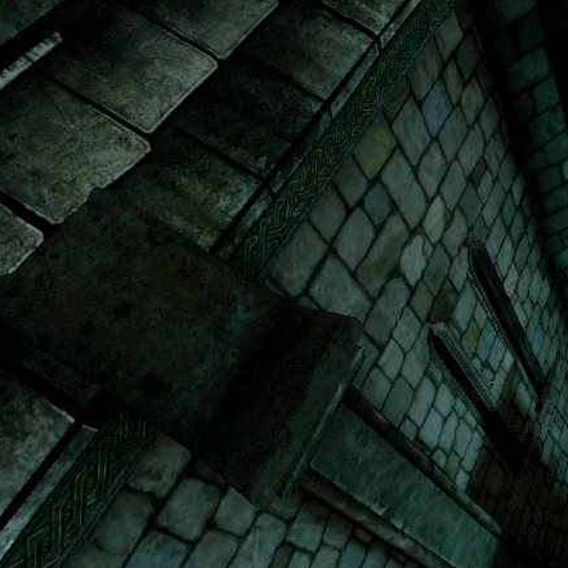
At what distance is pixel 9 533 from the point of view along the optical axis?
153 cm

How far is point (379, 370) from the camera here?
125 inches

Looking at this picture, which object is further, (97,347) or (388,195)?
(388,195)

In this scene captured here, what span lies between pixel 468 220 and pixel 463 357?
1331 mm

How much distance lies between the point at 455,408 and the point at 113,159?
12.2ft

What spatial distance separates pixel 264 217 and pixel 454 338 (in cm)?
260

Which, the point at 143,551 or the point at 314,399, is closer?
the point at 314,399

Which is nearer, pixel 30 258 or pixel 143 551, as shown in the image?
pixel 30 258

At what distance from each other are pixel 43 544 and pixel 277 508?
140 centimetres

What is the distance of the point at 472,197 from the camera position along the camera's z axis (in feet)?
12.5

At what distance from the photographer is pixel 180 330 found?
174cm

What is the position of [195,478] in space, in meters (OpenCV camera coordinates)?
(-0.46, 1.02, 2.24)

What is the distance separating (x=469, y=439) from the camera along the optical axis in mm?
4302

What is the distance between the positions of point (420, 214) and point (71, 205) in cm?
253

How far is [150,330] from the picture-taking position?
5.66 ft

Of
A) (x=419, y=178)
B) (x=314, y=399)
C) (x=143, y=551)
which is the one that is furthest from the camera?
(x=419, y=178)

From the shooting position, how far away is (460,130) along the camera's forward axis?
140 inches

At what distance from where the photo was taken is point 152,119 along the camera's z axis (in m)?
2.04

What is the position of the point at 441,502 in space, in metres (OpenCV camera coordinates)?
(1.09, 1.50, 2.86)

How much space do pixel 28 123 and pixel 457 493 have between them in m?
3.45

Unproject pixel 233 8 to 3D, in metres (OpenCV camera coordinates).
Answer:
(-0.29, -1.60, 2.34)

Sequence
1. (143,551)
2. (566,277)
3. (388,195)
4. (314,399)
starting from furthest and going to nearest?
(566,277) > (388,195) > (143,551) > (314,399)

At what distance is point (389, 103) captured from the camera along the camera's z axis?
114 inches
